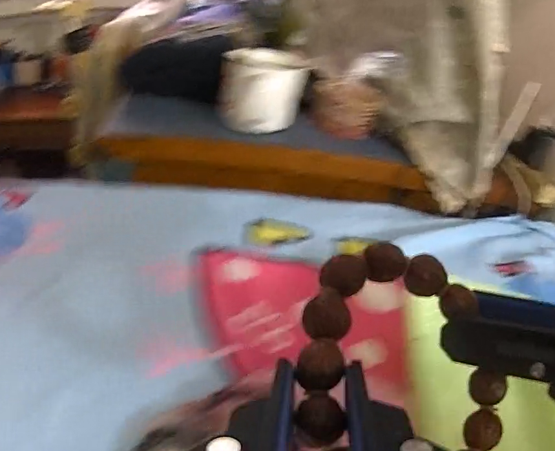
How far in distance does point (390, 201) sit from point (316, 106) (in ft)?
0.539

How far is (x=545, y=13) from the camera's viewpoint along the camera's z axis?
0.567 meters

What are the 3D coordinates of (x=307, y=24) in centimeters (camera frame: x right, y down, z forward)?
(5.8, -47.0, 84.3)

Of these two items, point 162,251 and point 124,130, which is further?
point 124,130

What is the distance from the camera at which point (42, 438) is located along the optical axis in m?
0.174

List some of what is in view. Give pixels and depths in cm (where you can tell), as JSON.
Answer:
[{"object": "bed", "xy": [8, 389], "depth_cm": 19.1}, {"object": "white enamel pot", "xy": [263, 88], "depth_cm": 43.7}, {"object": "brown wooden-bead bracelet", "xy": [375, 266]}]

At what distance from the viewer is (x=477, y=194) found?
1.628 feet

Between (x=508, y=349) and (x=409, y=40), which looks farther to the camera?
(x=409, y=40)

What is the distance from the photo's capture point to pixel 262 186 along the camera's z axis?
48.3 centimetres

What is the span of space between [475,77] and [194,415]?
18.62 inches

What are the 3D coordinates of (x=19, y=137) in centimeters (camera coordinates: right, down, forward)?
(-99.6, -37.1, 128.2)

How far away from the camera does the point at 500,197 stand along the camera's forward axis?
0.544m

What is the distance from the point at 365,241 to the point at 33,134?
1408 mm

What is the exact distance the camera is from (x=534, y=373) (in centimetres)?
9.4

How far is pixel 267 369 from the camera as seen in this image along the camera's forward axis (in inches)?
9.82

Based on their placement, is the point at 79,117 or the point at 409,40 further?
the point at 79,117

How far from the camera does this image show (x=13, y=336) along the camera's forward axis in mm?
223

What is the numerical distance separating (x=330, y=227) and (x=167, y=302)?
19.9 centimetres
